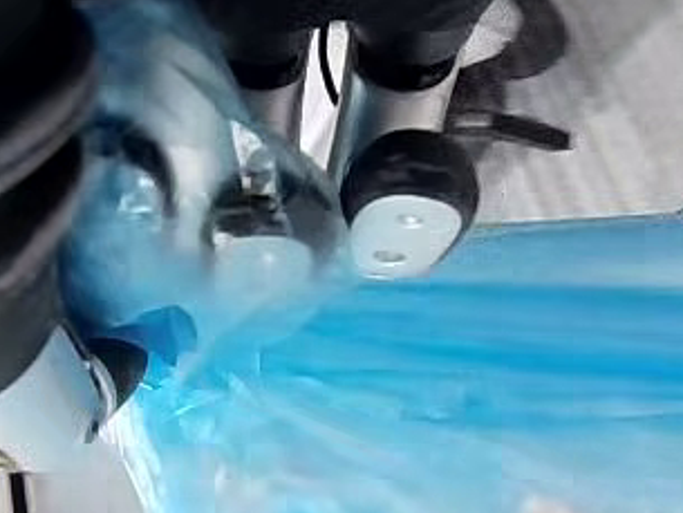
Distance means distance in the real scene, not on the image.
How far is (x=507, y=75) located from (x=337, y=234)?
748mm

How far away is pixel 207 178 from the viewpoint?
0.103 metres

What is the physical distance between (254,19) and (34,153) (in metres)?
0.034

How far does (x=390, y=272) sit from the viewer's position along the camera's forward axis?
0.418ft

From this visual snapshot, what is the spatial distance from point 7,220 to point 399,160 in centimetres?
6.8

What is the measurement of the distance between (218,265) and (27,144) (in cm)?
6.3

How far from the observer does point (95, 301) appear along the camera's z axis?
0.111 meters

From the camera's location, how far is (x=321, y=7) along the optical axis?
0.253 feet

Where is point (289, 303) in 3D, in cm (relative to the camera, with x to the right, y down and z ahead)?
(-1.0, 0.9, 12.4)

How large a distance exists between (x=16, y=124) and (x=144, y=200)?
5.1 centimetres

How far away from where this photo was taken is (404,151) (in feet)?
0.368

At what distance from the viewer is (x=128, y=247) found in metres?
0.107

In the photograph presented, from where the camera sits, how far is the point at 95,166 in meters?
0.094

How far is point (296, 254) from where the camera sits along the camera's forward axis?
4.58 inches

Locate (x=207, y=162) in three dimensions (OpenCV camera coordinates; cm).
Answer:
(-2.0, -1.4, 10.1)

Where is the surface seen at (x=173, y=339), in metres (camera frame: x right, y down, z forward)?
(-0.032, 0.016, 0.125)

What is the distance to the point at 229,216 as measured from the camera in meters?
0.109
